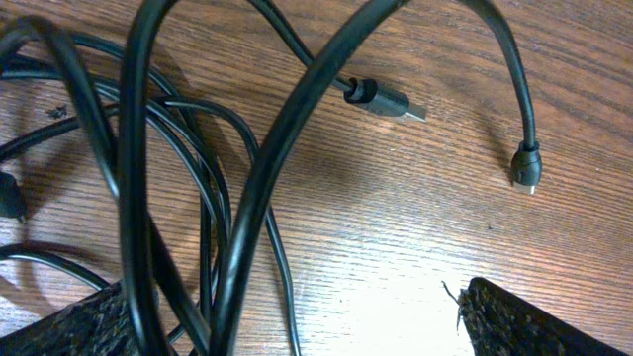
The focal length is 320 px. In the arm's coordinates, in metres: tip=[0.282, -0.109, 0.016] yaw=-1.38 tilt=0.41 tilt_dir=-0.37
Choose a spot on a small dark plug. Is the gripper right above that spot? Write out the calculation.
Small dark plug: at (526, 167)
Spot straight below the gripper: (298, 259)
Offset right in the picture: about 0.093 m
Offset up in the picture: about 0.035 m
Picture right, in the arm's axes = (cos(yaw), sin(yaw)) = (cos(-1.38), sin(-1.38)) = (0.190, -0.982)
Picture up, in the arm's axes = (-sin(yaw), cos(yaw)) = (0.982, 0.190)
Move = offset right * picture right + offset up * picture up = 0.093 * (0.190, -0.982) + 0.035 * (0.982, 0.190) = (0.052, -0.085) m
Goal = tip + move = (0.282, -0.109) + (0.052, -0.085) = (0.334, -0.194) m
Distance to move = sqrt(0.052^2 + (-0.085)^2) = 0.100 m
Lined up (within 0.02 m)? 0.100 >= 0.02, so no
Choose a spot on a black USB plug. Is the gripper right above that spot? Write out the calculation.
Black USB plug: at (370, 95)
Spot straight below the gripper: (298, 259)
Offset right in the picture: about 0.024 m
Offset up in the picture: about 0.061 m
Picture right, in the arm's axes = (cos(yaw), sin(yaw)) = (cos(-1.38), sin(-1.38)) = (0.190, -0.982)
Picture up, in the arm's axes = (-sin(yaw), cos(yaw)) = (0.982, 0.190)
Move = offset right * picture right + offset up * picture up = 0.024 * (0.190, -0.982) + 0.061 * (0.982, 0.190) = (0.064, -0.012) m
Goal = tip + move = (0.282, -0.109) + (0.064, -0.012) = (0.346, -0.121) m
Distance to move = sqrt(0.064^2 + (-0.012)^2) = 0.065 m
Lined up (within 0.02 m)? 0.065 >= 0.02, so no
